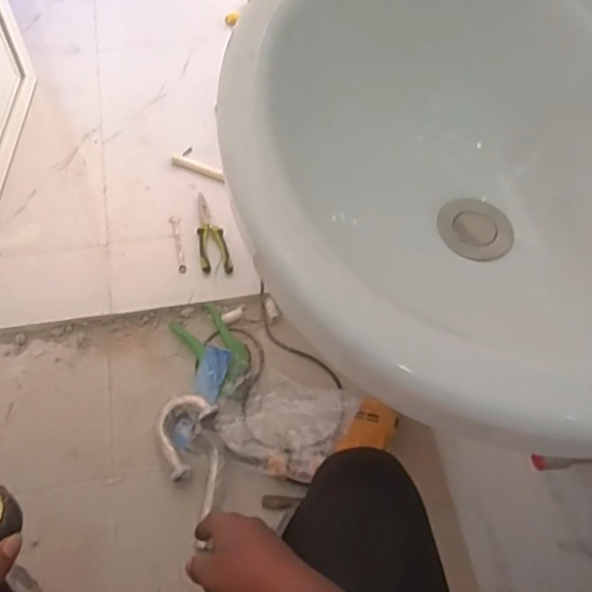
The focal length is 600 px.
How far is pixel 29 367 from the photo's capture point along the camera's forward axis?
3.730 feet

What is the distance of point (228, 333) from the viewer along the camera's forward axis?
3.886 ft

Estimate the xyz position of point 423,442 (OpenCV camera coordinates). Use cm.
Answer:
(21.9, 25.3, 109.1)

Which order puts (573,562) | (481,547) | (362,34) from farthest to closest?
1. (481,547)
2. (573,562)
3. (362,34)

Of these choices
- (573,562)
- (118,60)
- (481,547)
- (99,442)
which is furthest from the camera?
(118,60)

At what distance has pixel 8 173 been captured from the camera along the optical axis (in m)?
1.313

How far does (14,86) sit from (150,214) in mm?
473

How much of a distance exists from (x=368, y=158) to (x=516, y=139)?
0.115 metres

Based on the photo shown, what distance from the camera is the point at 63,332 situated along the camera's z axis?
1.168 meters

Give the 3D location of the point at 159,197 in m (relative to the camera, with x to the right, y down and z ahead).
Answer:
(-0.310, -0.222, 1.313)

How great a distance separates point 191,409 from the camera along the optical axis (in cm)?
109.7

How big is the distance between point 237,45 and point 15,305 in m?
0.974

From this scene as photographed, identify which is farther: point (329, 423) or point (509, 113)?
point (329, 423)

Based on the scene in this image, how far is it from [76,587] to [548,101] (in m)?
0.997

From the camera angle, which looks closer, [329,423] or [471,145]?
[471,145]

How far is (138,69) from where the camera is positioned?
60.26 inches

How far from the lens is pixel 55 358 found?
1.149 metres

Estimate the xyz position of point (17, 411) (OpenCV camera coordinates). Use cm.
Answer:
(-52.3, 21.6, 110.1)

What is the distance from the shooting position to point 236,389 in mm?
1137

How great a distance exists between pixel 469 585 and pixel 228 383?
1.707 ft

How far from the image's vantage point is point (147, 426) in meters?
1.109

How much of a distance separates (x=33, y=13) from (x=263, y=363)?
4.286ft

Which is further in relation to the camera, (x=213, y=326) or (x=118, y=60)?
(x=118, y=60)
